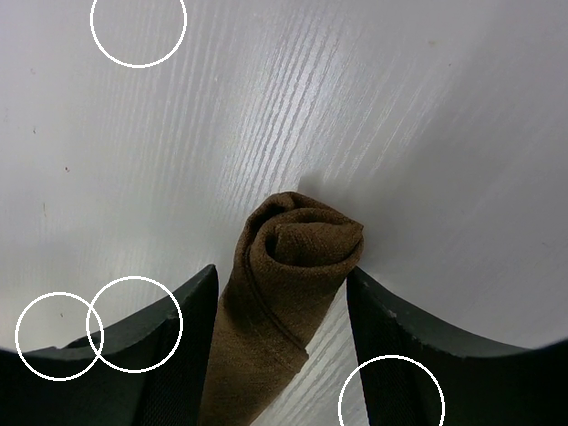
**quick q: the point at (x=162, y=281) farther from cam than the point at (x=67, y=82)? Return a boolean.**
True

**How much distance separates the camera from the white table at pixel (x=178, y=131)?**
16.3 centimeters

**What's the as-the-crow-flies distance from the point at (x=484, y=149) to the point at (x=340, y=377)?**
13.2 centimeters

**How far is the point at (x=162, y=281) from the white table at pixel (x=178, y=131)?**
9.5 centimeters

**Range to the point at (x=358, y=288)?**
12.0 centimeters

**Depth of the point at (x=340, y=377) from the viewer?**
18.4 centimeters

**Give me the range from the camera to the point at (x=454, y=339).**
7.1 centimeters

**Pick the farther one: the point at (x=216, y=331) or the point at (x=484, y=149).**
The point at (x=216, y=331)

